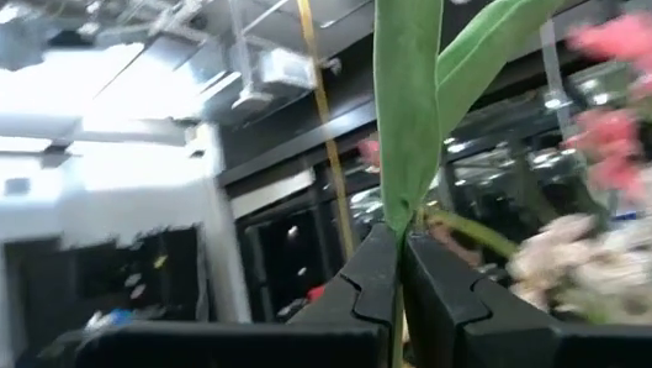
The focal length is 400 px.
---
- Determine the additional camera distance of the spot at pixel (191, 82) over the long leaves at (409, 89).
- 3.26 meters
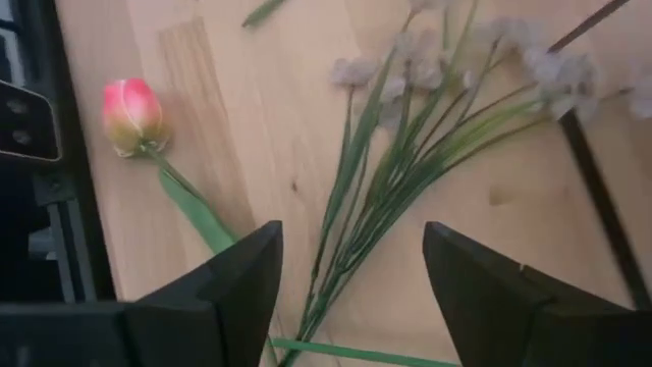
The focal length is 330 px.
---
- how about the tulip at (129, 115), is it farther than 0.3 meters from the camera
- no
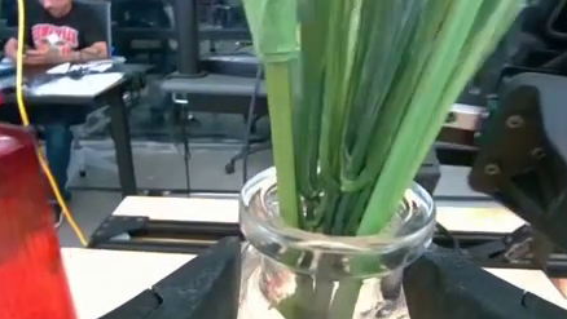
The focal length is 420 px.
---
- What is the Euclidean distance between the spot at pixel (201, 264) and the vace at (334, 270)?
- 0.03 meters
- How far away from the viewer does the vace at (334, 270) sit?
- 0.09 meters
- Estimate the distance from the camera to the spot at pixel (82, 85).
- 1.69 meters
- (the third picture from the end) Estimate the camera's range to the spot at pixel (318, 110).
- 3.74 meters
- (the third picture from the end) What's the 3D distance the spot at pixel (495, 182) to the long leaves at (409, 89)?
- 3.38 meters
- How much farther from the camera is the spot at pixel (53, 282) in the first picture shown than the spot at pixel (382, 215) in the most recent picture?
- 2.72 meters
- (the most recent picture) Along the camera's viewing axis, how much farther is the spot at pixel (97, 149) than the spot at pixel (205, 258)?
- 2.69 meters
